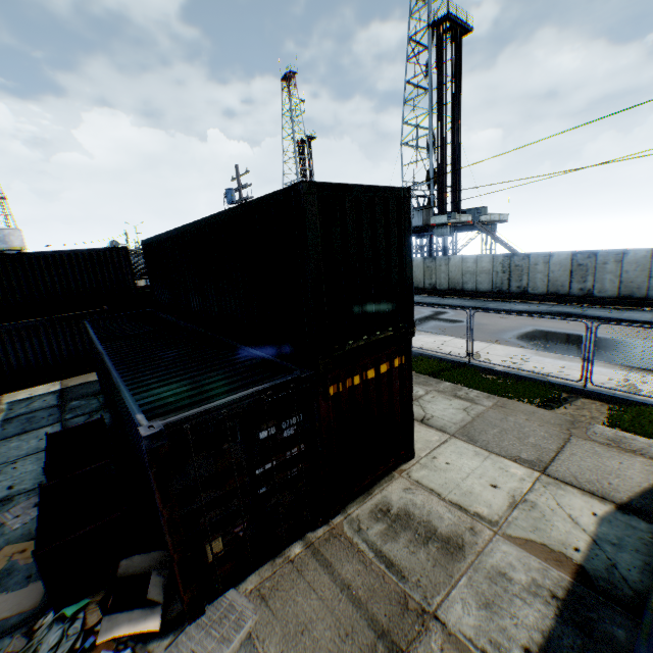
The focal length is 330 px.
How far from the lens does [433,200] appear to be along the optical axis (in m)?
35.4

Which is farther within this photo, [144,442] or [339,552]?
[339,552]

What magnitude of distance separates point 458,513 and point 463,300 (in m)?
22.2

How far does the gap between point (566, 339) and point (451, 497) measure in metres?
13.0

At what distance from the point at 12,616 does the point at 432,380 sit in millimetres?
11339

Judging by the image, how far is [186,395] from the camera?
17.3ft

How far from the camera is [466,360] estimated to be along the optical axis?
13.4 metres

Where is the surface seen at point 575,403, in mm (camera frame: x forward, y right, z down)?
(9820, 7503, 2317)

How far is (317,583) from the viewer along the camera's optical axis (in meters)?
5.05

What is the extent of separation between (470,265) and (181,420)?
86.2 feet

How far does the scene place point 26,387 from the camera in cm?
1472

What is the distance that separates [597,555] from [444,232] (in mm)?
31133

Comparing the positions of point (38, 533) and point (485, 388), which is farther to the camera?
point (485, 388)

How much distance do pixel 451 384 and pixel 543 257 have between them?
53.1 feet

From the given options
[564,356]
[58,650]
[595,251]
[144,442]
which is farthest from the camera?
[595,251]

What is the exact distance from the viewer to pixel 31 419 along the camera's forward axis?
11.6 m

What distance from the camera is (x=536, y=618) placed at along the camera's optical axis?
171 inches

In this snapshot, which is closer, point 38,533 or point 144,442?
point 144,442

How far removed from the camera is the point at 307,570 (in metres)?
5.26

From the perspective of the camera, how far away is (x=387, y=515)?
618cm

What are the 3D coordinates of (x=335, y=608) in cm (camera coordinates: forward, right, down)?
(468, 12, 404)

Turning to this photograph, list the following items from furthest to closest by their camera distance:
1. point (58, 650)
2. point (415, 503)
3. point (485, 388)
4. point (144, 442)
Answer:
point (485, 388) > point (415, 503) > point (58, 650) > point (144, 442)

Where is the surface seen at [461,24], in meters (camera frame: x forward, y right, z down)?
(32.03, 13.26, -29.58)
